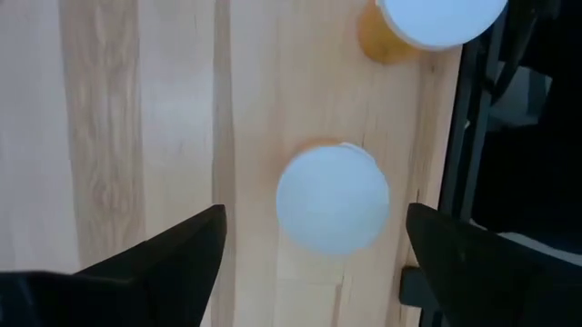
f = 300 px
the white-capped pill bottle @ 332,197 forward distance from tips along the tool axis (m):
0.005
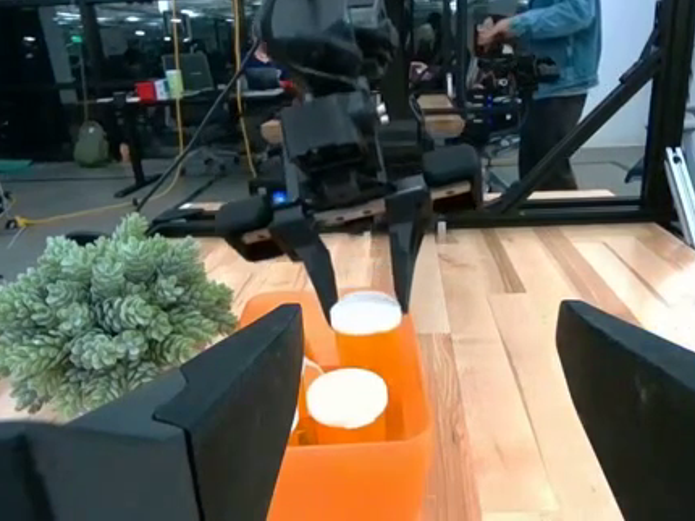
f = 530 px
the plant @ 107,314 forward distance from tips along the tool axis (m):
0.178
